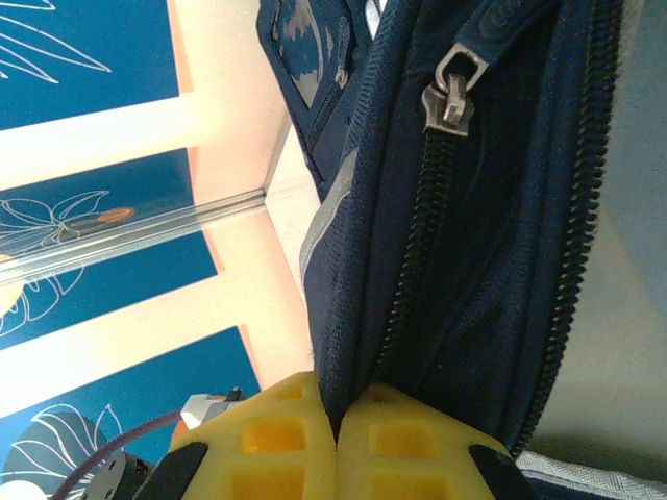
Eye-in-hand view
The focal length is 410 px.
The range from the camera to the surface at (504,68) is 74mm.
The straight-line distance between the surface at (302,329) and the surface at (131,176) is 433mm.
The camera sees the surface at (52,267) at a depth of 734mm.
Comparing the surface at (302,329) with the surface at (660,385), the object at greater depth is the surface at (302,329).
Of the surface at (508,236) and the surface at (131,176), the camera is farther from the surface at (131,176).
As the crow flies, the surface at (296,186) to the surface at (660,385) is 494mm.
